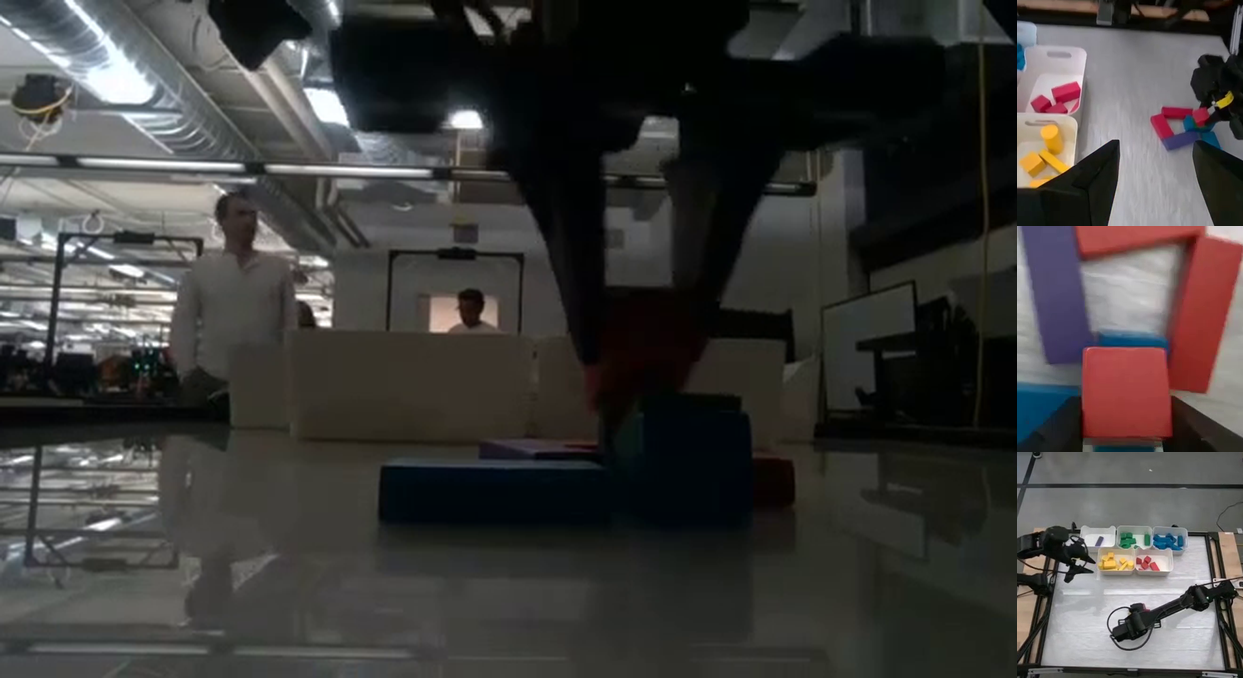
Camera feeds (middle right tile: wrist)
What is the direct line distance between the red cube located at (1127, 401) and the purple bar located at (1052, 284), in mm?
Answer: Just about 68 millimeters.
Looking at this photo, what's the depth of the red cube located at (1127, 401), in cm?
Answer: 9.1 centimeters or so.
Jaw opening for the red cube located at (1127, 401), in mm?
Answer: 29 millimeters
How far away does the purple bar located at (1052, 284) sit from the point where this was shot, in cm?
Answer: I'd estimate 13.0 centimeters.
